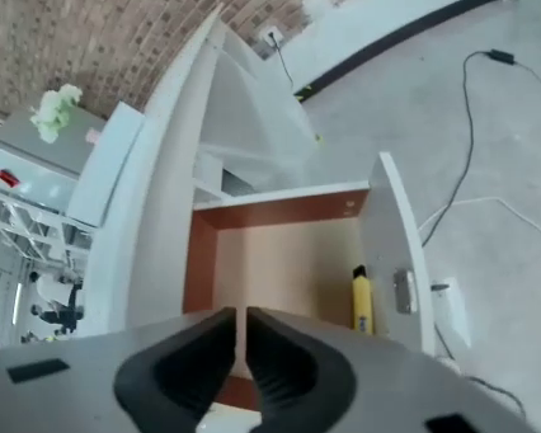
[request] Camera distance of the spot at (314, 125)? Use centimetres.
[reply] 107.2
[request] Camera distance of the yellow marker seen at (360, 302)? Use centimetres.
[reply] 27.4
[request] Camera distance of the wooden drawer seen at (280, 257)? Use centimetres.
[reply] 33.3
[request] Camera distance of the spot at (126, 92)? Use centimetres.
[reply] 91.7
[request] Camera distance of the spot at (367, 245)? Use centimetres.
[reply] 29.3
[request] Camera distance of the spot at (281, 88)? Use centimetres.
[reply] 90.8
